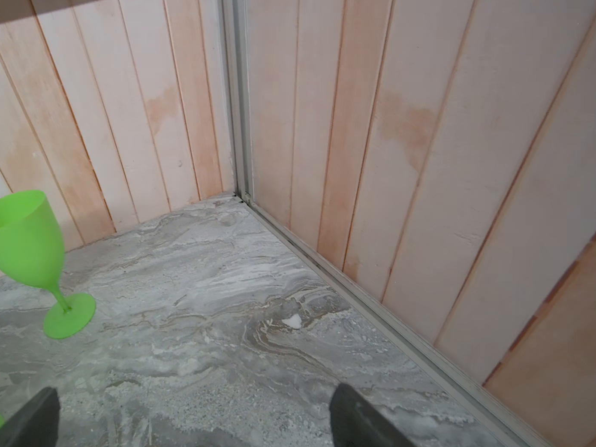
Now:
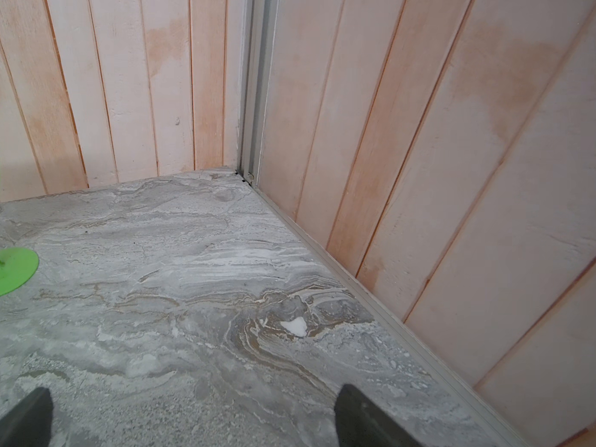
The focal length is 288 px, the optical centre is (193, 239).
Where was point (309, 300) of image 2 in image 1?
[302, 299]
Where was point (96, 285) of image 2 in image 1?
[142, 314]
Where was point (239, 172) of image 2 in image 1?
[237, 194]
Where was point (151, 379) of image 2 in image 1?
[196, 375]
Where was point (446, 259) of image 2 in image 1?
[398, 253]
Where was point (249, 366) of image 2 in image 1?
[262, 356]
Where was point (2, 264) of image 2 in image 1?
[70, 309]
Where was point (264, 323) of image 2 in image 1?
[270, 322]
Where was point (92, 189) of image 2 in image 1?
[119, 232]
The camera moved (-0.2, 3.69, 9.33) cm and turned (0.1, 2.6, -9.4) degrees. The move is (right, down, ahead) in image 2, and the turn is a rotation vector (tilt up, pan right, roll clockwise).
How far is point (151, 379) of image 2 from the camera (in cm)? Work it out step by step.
In image 1: (196, 375)
Lens distortion: small, but non-square pixels can throw off triangulation
Estimated depth ≈ 21.6 cm
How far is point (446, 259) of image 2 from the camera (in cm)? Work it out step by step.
In image 1: (398, 253)
Lens distortion: small
Without the rotation = (398, 253) rotated by (-0.1, -2.6, 9.4) degrees = (374, 284)
Shift in x = 374 - 446 = -72 px
Pixels from centre = 374 - 193 = 181 px
Depth = (focal length × move right - pixels from centre × move ahead) / shift = (288 × (-0.2) - 181 × 9.33) / (-72) = (-57.6 - 1688.73) / (-72) = -1746.33 / (-72) = 24.3 cm
